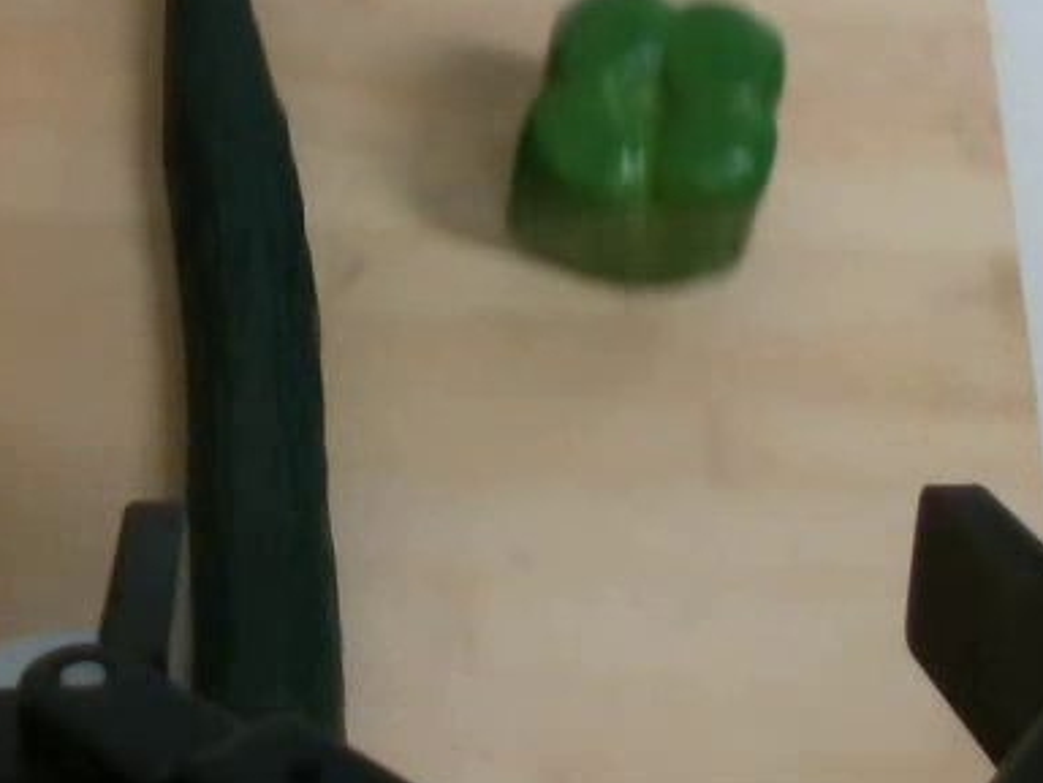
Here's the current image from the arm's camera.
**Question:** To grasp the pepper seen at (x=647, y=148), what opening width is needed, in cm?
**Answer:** It measures about 5.7 cm.

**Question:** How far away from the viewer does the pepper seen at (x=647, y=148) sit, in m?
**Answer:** Approximately 0.384 m.

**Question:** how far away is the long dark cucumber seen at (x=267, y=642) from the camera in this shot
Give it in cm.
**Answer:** About 37.9 cm from the camera.

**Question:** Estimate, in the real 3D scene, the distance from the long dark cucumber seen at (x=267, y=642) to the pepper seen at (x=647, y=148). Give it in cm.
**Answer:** Approximately 14.5 cm.

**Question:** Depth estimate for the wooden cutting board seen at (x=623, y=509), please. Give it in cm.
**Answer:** About 43.6 cm.

